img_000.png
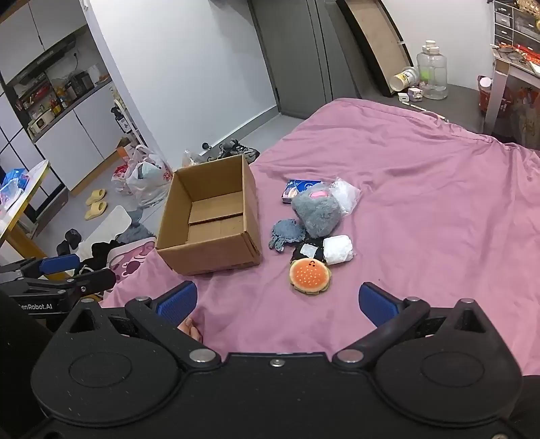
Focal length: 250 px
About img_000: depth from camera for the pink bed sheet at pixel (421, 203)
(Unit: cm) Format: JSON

{"value_cm": 41.7}

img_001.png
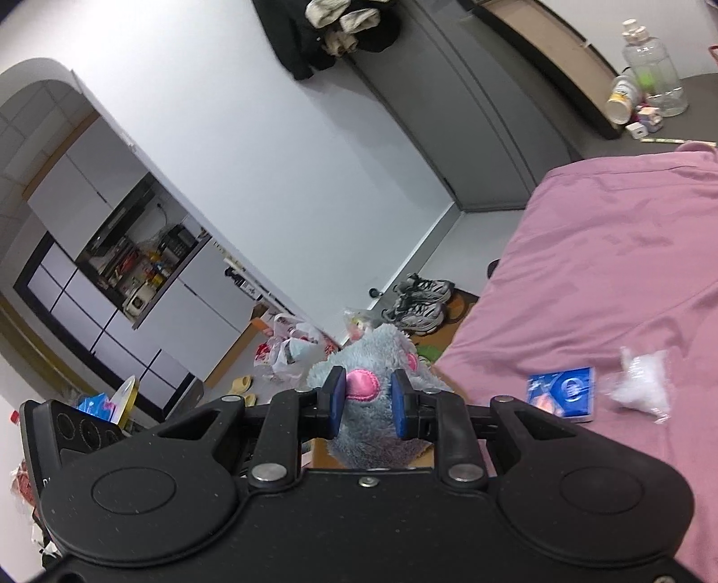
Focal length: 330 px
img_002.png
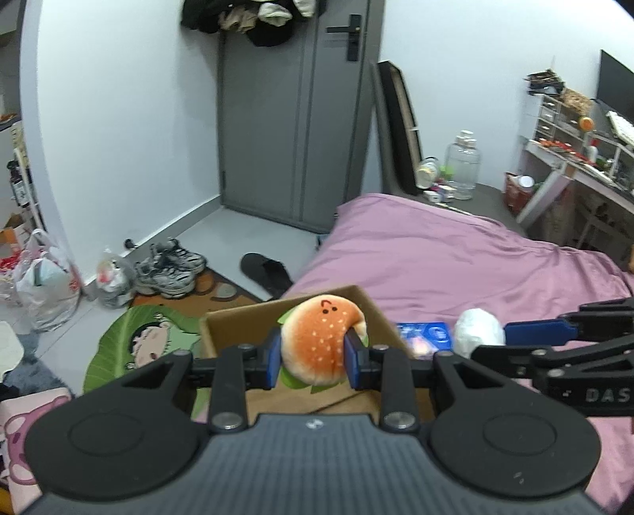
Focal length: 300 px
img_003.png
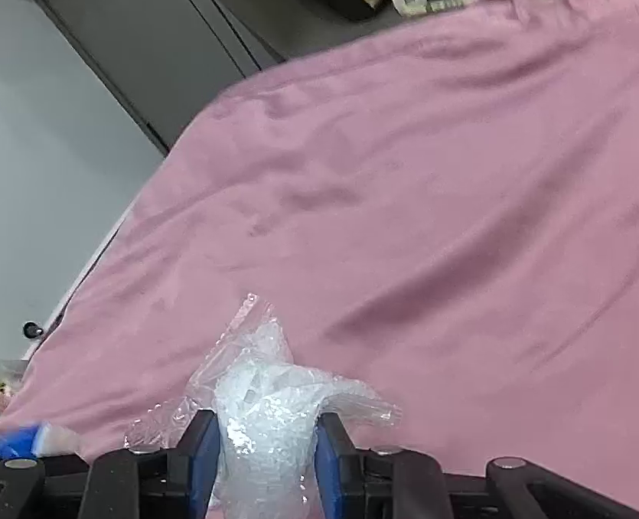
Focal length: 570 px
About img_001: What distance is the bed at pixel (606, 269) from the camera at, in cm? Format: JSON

{"value_cm": 33.7}

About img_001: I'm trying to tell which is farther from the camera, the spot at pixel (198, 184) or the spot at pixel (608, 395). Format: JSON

{"value": "spot at pixel (198, 184)"}

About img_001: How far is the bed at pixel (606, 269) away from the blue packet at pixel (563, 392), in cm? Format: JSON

{"value_cm": 17.3}

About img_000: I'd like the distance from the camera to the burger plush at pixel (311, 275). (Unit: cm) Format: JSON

{"value_cm": 36.0}

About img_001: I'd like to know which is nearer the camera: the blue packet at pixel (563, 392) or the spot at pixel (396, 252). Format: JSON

{"value": "blue packet at pixel (563, 392)"}

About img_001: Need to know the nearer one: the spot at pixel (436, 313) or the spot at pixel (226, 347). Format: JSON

{"value": "spot at pixel (436, 313)"}

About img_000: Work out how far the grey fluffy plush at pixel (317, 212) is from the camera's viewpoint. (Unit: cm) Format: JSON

{"value_cm": 38.3}

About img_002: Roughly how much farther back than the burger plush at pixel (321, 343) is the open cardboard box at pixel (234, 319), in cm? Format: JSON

{"value_cm": 10.7}

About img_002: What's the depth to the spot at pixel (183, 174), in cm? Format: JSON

{"value_cm": 128.5}

